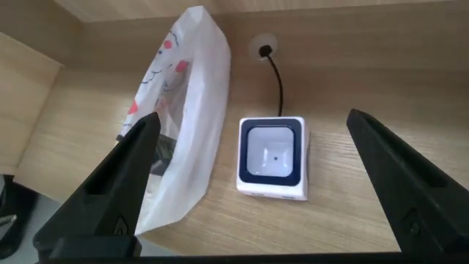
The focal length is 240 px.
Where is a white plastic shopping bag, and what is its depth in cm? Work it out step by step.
Position in the image: (192, 103)
Opposite edges: (129, 111), (221, 132)
Size in the image = sqrt((221 - 129)**2 + (132 - 111)**2) = 94 px
Physical size ~ 16.0 cm
Distance = focal length * physical size / size in the image = 240 * 16.0 / 94 = 40.9 cm
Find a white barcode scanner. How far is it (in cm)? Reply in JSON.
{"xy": [273, 158], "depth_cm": 32.4}
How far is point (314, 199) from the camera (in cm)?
34.6
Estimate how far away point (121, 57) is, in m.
0.584
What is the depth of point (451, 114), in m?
0.321
